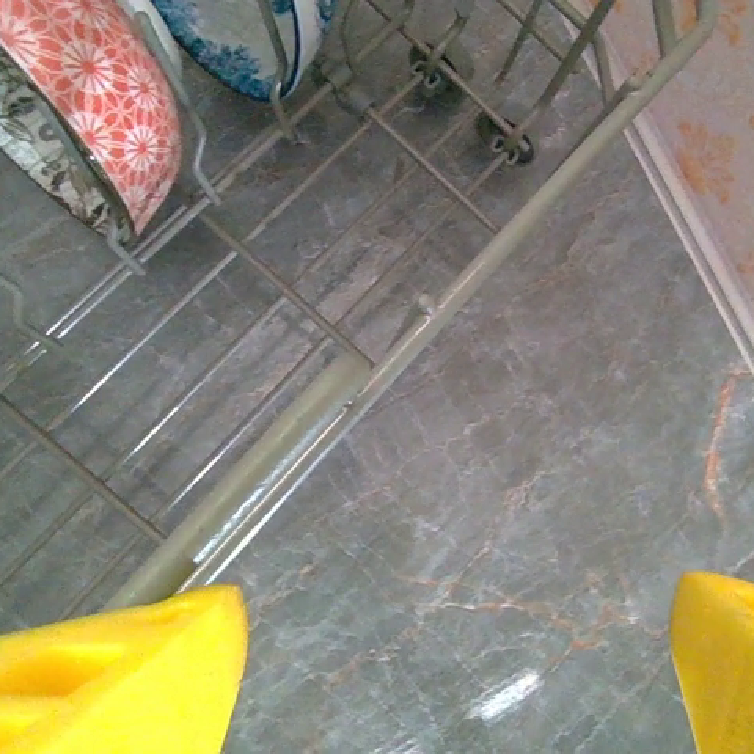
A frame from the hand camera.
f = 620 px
Aligning the TCP with the blue-white bowl at [222, 32] requires a shift to the left.
The horizontal and vertical correction to target the dish rack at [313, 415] is 3.0 centimetres to the left and 0.6 centimetres up.
From the wrist cam's viewpoint, getting the tool on the blue-white bowl at [222, 32] means going up.
